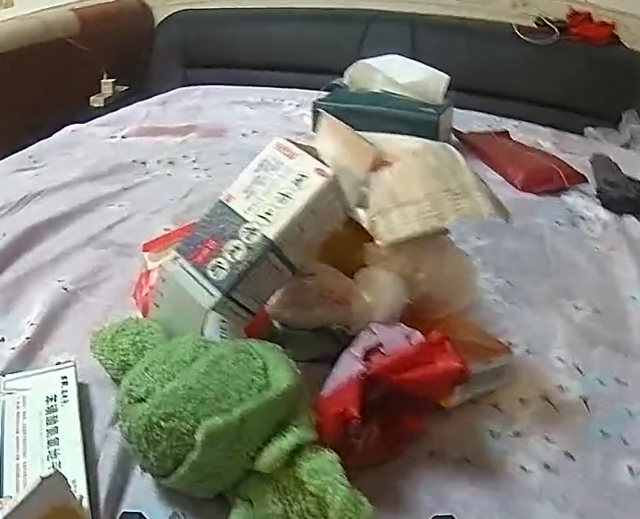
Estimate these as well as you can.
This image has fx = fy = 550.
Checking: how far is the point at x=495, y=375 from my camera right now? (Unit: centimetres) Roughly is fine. approximately 25 cm
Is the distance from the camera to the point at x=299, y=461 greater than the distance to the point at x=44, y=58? no
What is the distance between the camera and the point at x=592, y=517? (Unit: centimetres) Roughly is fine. approximately 19 cm
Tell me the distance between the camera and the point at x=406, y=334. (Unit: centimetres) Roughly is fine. approximately 21 cm
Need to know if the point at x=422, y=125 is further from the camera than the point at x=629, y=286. yes
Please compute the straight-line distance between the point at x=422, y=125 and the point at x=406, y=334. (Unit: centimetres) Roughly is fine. approximately 40 cm
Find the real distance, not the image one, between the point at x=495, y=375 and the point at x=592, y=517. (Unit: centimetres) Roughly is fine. approximately 8 cm
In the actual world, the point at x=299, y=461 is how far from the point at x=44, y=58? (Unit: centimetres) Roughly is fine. approximately 188 cm
